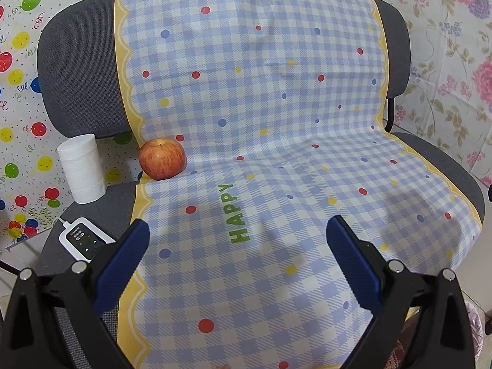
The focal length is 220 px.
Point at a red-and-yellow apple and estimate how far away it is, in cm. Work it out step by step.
Position in the image: (163, 159)
Opposite edges: (139, 164), (185, 153)
Apparent span = √((185 − 139)² + (164 − 153)²) = 47 px
Actual span ≈ 8.1 cm
Depth = focal length × actual span ÷ apparent span = 220 × 8.1 ÷ 47 = 37.9 cm
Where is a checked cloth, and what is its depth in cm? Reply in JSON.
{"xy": [256, 97], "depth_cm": 38.9}
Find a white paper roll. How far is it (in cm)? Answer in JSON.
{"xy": [82, 167], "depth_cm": 29.5}
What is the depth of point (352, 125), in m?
0.480
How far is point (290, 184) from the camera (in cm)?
33.6
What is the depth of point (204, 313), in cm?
18.1
